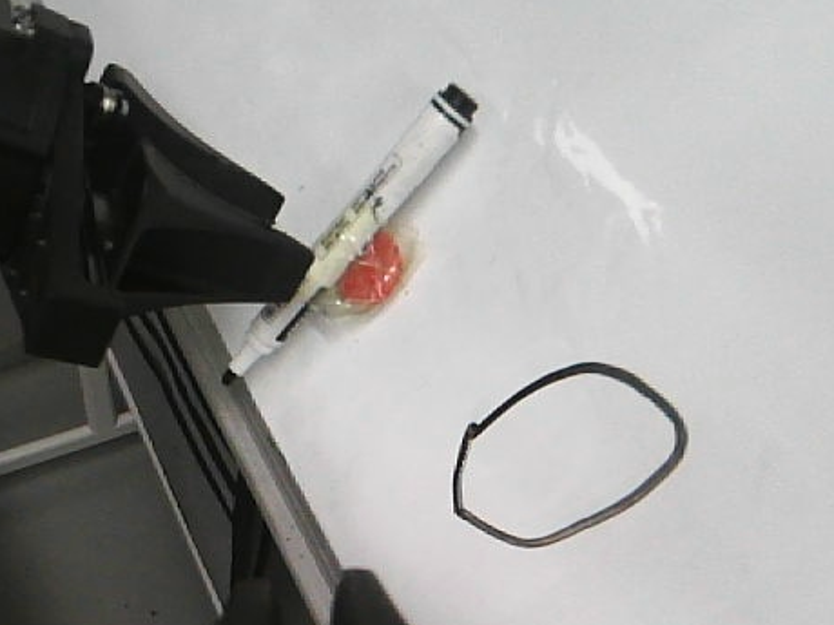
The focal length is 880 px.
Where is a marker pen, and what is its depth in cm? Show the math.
Pixel: (448, 116)
Endpoints: (239, 376), (465, 95)
Apparent size = √((465 − 239)² + (376 − 95)²) = 361 px
Actual size ≈ 13.0 cm
Depth = focal length × actual size / apparent size = 880 × 13.0 / 361 = 31.7 cm
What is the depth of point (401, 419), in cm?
31.3
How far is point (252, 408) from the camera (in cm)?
36.4
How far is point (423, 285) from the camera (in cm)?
31.3
